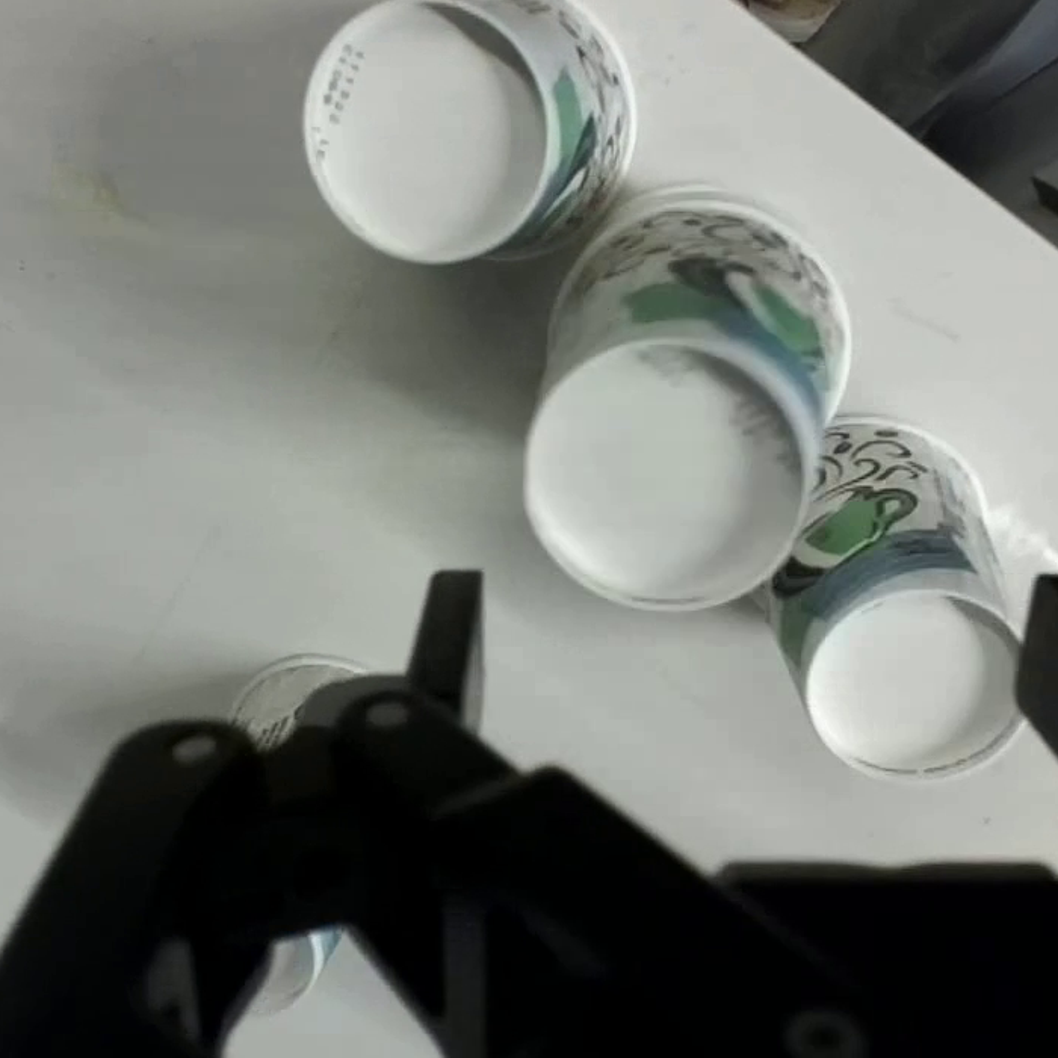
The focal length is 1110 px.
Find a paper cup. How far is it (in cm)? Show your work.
Location: (887, 599)
Edge pixels: (776, 628), (998, 570)
Apparent size = sqrt((998 - 776)^2 + (628 - 570)^2) = 229 px
Real size: about 6.2 cm
Distance = focal length * real size / apparent size = 1110 * 6.2 / 229 = 30.1 cm
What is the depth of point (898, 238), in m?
0.363
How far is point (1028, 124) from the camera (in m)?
0.725
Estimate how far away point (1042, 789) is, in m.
0.429
